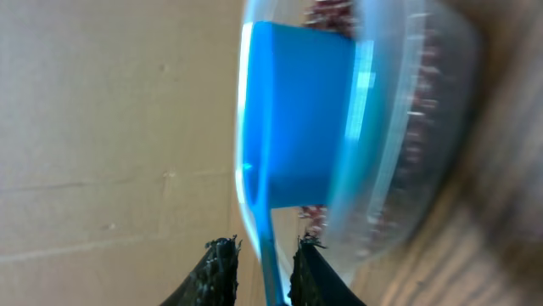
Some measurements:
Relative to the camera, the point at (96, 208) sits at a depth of 475 millimetres.
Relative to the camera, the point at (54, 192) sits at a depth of 440 millimetres.
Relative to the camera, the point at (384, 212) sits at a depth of 122 millimetres.
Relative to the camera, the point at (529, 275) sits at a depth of 103 millimetres.
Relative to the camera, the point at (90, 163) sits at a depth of 440 millimetres.
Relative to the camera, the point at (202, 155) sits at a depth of 500 millimetres.
